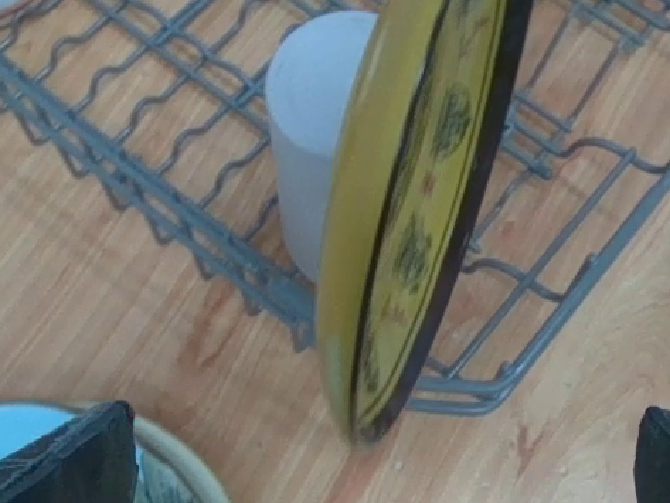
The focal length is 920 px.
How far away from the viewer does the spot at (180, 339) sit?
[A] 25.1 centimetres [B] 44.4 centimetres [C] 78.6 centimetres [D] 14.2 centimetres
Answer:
B
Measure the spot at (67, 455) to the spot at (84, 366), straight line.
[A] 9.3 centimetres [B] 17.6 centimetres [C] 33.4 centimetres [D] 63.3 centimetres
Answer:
C
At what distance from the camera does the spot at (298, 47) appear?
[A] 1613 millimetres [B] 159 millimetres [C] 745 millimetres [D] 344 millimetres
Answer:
D
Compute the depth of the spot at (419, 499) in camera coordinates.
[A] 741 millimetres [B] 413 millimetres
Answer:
B
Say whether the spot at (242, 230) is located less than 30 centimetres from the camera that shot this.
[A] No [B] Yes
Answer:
A
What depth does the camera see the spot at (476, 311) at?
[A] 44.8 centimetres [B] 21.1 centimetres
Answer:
A
